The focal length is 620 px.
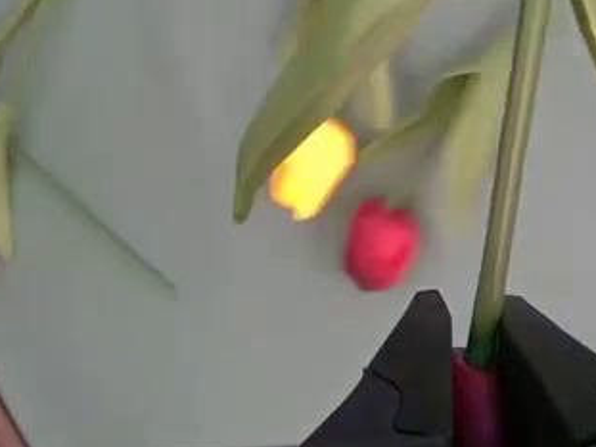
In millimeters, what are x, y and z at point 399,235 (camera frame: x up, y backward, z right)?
(-5, -273, 45)

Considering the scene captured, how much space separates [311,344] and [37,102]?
8.21 inches

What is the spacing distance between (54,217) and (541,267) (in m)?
0.298

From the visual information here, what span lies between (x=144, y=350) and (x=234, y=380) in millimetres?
67

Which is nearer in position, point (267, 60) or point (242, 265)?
point (267, 60)

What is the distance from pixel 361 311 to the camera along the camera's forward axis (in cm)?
32.4

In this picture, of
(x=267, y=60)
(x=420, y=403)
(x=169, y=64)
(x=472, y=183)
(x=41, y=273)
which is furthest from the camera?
(x=41, y=273)

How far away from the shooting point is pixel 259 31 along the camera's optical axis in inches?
11.75

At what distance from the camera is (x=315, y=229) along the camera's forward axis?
321 millimetres

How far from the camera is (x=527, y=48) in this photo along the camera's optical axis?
8.3cm

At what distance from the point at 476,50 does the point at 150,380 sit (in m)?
0.299

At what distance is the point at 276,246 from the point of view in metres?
0.337

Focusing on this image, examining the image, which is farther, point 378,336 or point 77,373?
point 77,373

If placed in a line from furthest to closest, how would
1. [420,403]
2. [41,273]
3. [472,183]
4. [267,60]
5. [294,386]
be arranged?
[41,273]
[294,386]
[267,60]
[472,183]
[420,403]

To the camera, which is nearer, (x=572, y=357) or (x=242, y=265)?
(x=572, y=357)

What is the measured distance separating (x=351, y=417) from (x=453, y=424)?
0.035ft

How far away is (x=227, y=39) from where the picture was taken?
1.014 ft

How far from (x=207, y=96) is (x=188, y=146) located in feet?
0.103

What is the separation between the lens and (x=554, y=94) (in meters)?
0.237

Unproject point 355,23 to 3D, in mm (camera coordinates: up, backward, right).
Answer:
(29, -89, 8)

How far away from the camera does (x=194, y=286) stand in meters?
0.379

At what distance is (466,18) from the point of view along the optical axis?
0.246 metres

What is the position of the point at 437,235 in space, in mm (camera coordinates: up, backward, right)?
(-5, -286, 66)
